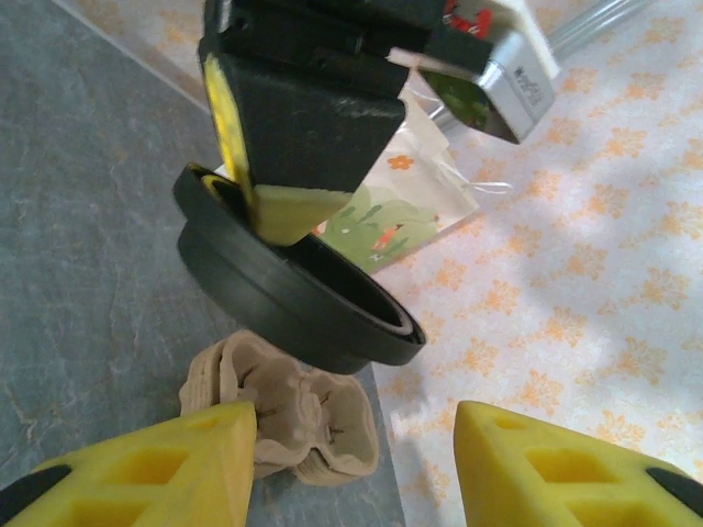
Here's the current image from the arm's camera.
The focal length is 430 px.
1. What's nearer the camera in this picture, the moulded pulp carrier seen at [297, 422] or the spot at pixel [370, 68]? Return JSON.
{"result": "spot at pixel [370, 68]"}
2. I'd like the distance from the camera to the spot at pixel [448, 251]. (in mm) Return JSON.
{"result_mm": 716}
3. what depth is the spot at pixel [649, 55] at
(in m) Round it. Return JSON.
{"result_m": 0.64}
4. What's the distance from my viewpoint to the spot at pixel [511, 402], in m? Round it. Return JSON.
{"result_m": 0.58}
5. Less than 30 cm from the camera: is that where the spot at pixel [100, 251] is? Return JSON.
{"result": false}
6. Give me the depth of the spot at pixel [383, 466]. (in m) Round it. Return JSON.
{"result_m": 0.59}
